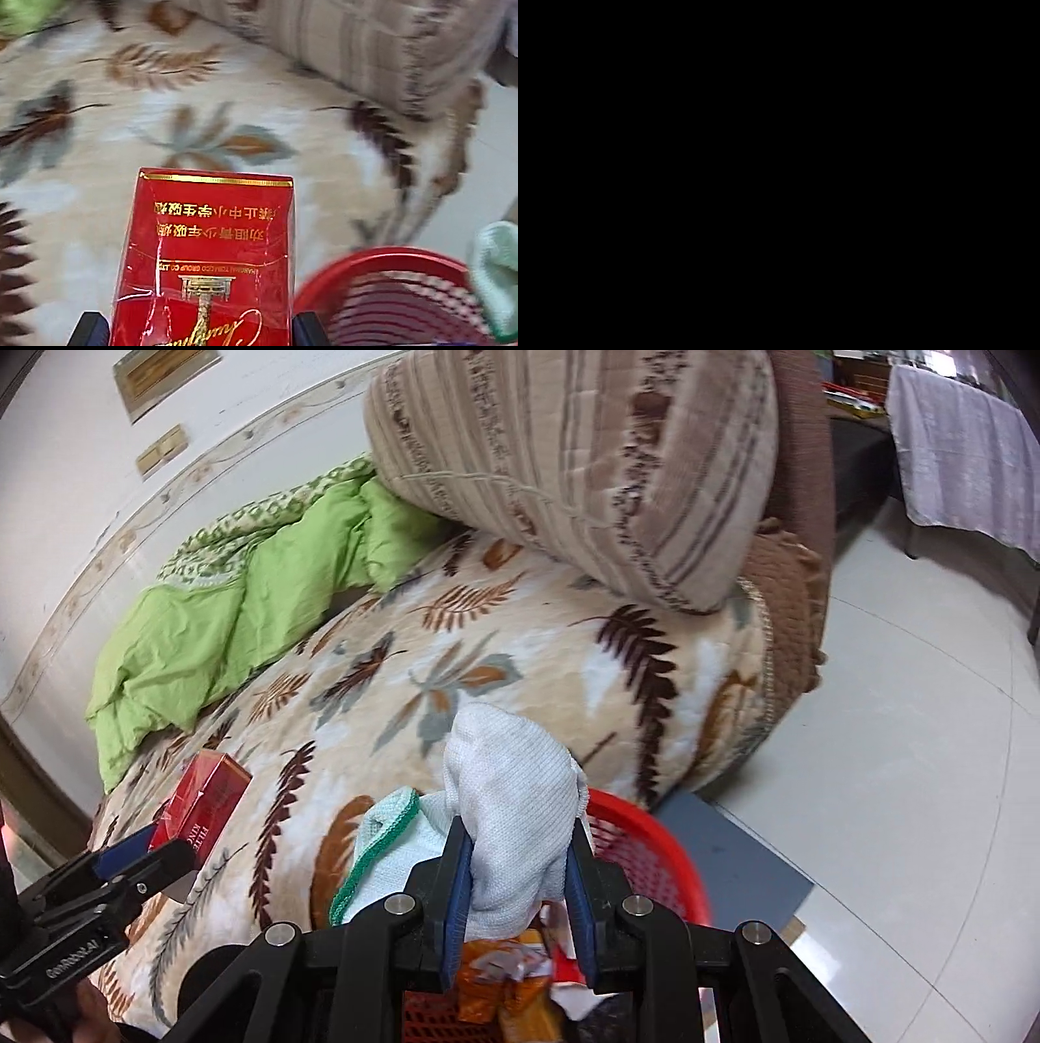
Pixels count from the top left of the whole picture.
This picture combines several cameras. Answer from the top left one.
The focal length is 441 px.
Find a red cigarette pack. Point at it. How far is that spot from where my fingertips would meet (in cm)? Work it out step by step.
Where the fingertips would meet: pixel (199, 323), depth ≈ 13.1 cm
Red cigarette pack: pixel (206, 283), depth ≈ 12.2 cm
Forward = object depth − fingertip depth = 12.2 − 13.1 = -0.9 cm
Right of the fingertips ≈ 0.2 cm
Down from the fingertips ≈ -1.4 cm
Distance = √(forward² + right² + down²) = √((-0.9)² + 0.2² + (-1.4)²) = 1.7 cm
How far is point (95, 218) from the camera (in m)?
0.334
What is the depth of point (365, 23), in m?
0.390
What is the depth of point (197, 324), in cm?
11.4
